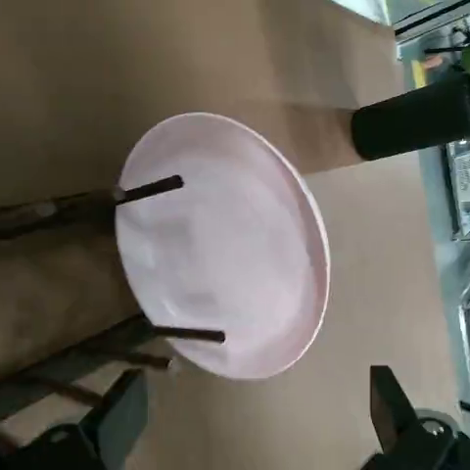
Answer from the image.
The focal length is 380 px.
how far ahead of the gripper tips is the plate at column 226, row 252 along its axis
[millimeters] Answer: Approx. 112mm
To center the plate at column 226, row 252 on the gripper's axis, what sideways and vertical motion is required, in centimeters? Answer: 3.1cm to the left; 3.1cm up
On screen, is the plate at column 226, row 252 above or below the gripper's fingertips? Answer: Above
